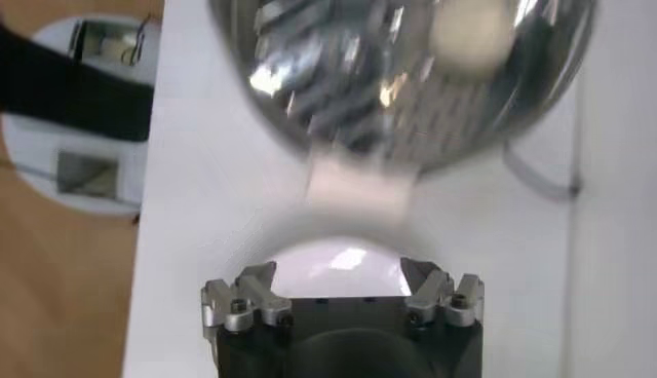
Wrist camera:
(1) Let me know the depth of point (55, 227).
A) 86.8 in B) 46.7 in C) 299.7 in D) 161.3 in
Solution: B
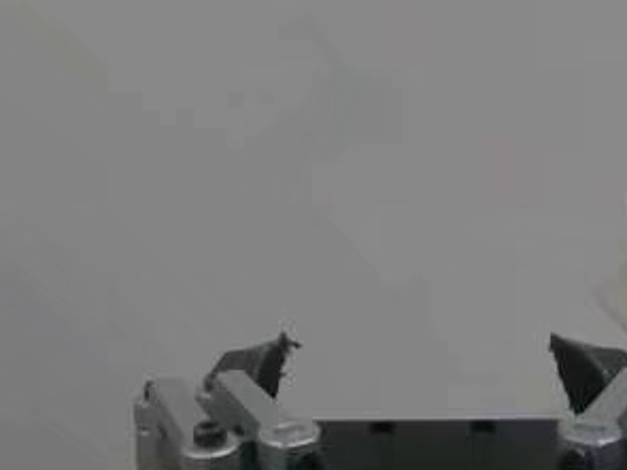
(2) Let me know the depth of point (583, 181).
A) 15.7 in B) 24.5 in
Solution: B
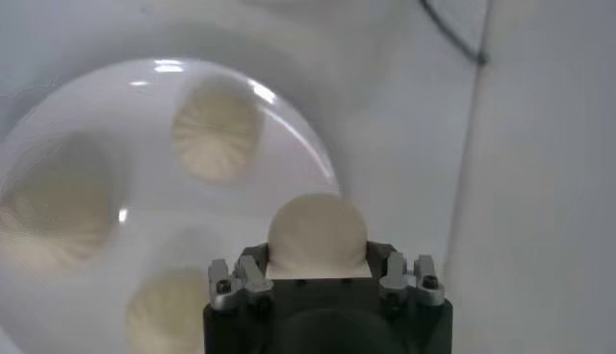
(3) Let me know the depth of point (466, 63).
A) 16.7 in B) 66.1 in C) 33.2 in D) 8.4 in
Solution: A
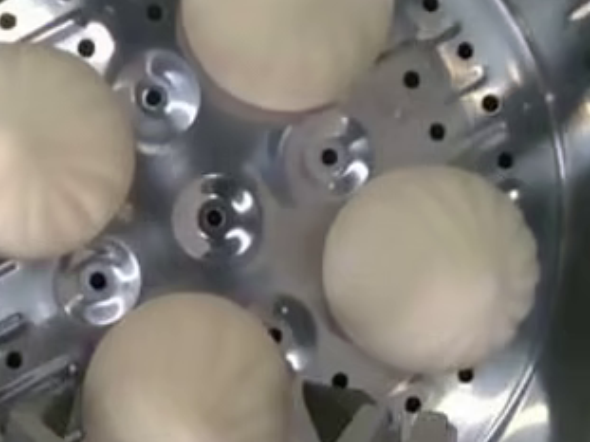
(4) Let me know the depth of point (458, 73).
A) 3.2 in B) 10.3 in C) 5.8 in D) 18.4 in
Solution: B
